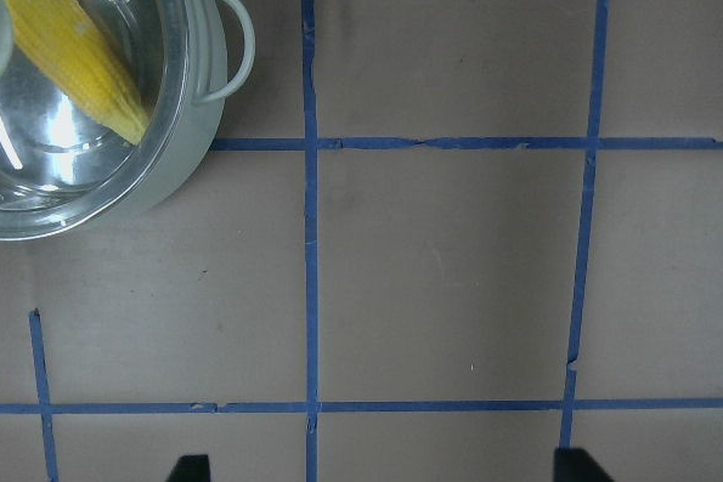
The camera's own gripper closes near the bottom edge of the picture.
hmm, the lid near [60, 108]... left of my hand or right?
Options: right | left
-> left
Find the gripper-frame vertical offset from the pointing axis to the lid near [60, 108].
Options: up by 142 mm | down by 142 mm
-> up by 142 mm
